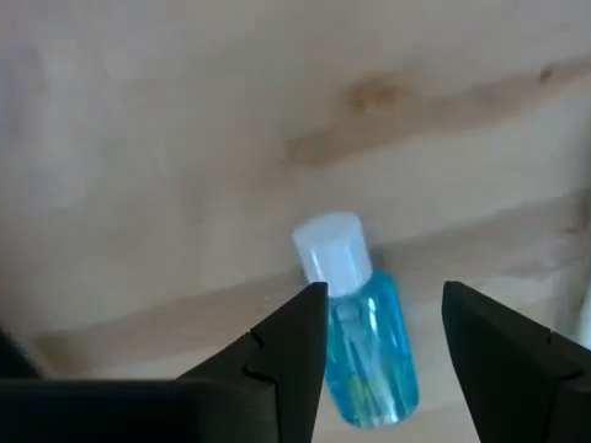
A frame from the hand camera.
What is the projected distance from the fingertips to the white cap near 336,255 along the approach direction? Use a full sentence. Looking down the gripper's axis, the fingertips are behind the white cap near 336,255 by 2 cm.
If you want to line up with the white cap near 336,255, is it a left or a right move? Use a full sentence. The white cap near 336,255 is positioned to the gripper's left.
